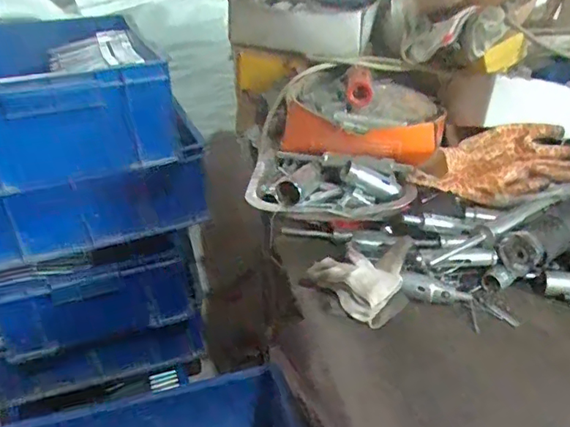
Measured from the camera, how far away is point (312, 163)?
0.581 meters

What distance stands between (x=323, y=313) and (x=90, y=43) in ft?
1.944

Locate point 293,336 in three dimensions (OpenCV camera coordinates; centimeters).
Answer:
(1.5, 20.5, 87.0)

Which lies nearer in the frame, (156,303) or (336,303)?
(336,303)

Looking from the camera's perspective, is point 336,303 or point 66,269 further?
point 66,269

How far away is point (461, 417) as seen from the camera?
1.254 ft

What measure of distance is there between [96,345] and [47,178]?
31.8cm

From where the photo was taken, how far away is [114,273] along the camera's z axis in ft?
2.635

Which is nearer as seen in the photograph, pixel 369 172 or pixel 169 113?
pixel 369 172

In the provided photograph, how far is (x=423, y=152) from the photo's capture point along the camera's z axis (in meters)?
0.573

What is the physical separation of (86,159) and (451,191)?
1.542ft

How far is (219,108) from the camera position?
1.075 m

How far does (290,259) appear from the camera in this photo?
0.584m

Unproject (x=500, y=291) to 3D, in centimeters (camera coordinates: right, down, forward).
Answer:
(20.5, 7.4, 48.5)

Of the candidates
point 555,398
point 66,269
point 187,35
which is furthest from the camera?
point 187,35

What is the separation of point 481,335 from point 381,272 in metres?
0.104

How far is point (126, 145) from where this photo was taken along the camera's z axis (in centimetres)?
71.0

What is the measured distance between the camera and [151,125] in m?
0.712

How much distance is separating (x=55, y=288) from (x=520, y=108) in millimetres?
692

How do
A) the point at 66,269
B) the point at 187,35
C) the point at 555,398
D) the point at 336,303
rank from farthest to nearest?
the point at 187,35
the point at 66,269
the point at 336,303
the point at 555,398

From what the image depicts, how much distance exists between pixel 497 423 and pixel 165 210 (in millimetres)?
579

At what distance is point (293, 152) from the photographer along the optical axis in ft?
1.950

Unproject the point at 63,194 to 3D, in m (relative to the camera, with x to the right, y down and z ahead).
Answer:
(-0.299, -0.025, 0.730)
